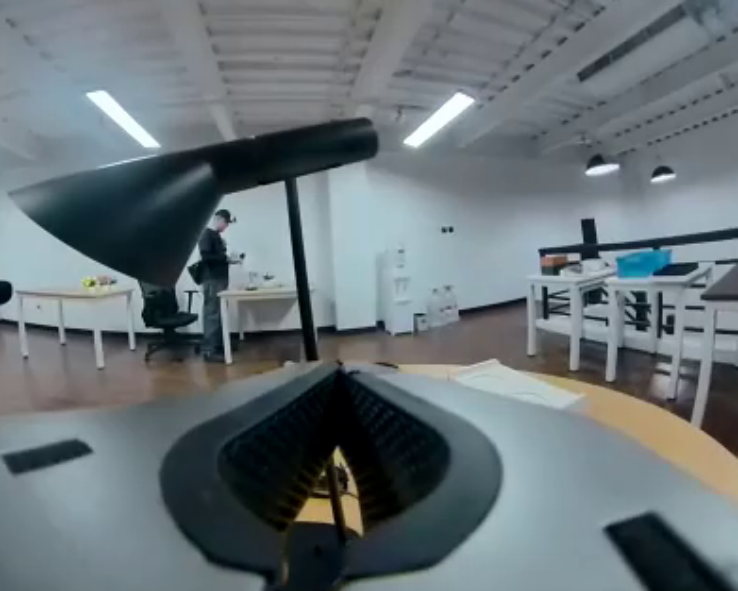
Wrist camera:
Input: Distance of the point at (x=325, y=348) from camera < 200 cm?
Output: No.
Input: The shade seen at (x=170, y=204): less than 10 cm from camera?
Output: No.
